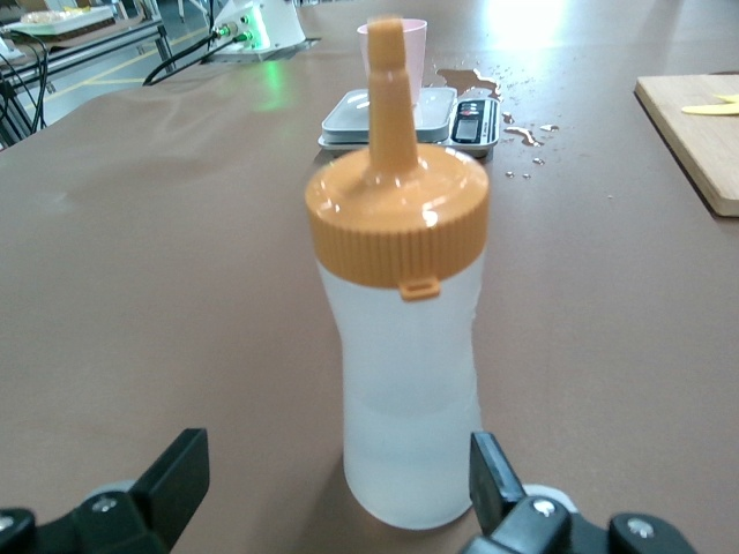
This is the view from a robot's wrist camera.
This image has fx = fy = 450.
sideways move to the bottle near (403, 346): right by 2 cm
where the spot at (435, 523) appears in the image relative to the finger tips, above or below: below
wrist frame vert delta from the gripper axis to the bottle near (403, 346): up by 4 cm
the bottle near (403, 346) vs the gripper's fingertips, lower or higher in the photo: higher
